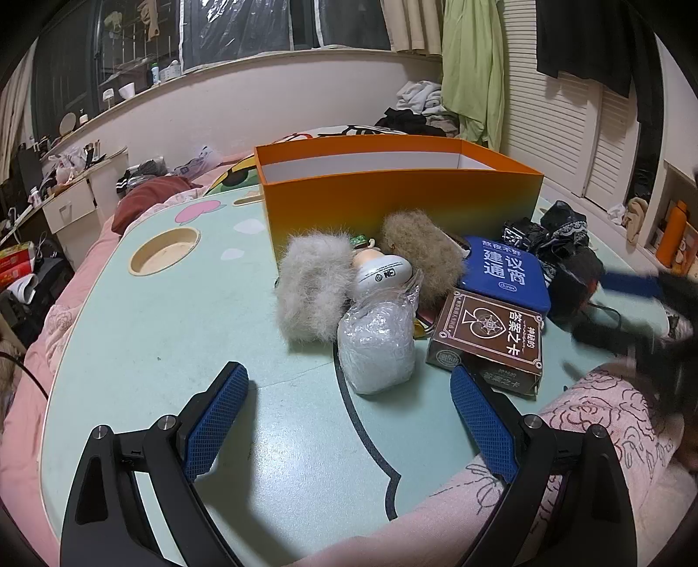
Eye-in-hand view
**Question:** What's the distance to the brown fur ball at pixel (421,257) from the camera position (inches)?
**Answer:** 5.6 inches

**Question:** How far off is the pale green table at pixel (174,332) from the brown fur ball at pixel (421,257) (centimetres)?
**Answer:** 16.6 centimetres

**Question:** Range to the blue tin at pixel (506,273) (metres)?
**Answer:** 0.151 metres

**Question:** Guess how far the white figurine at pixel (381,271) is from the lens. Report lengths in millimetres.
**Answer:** 127 millimetres

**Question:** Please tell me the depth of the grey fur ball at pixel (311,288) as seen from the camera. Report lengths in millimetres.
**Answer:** 132 millimetres

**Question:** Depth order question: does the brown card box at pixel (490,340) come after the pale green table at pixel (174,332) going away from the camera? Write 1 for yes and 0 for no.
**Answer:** 0

